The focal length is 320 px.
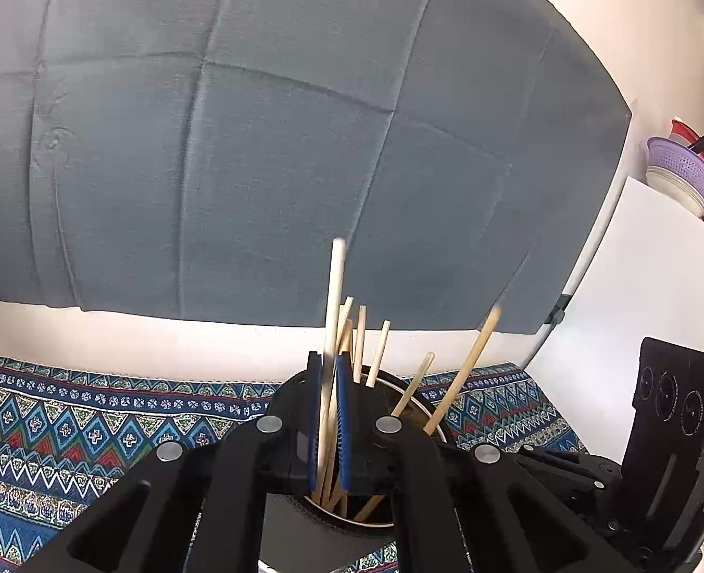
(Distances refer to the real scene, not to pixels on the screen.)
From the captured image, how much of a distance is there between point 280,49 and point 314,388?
0.302 meters

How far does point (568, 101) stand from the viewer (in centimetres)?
37.9

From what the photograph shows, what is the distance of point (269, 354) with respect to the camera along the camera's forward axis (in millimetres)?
434

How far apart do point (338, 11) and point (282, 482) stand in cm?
36.5

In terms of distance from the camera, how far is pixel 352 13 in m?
0.240

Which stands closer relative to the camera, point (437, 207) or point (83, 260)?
point (83, 260)

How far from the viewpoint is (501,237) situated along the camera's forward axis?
48.4cm

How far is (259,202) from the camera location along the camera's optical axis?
32.4cm

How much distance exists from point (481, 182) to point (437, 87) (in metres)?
0.150

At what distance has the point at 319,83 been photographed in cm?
27.4

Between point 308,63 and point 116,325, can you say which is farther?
point 116,325

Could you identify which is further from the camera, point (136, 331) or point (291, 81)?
point (136, 331)

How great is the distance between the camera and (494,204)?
438 mm

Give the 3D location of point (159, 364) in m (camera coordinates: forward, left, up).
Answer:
(0.379, 0.265, -0.111)

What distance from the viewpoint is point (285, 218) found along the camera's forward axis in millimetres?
346

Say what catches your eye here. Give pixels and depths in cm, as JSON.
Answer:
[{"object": "cup", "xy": [308, 531], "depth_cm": 11.4}, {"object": "grey fabric backdrop", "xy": [224, 150], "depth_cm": 28.0}]

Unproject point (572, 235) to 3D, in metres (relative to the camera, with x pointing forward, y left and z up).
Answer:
(0.568, -0.479, 0.107)

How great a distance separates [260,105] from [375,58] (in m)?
0.131
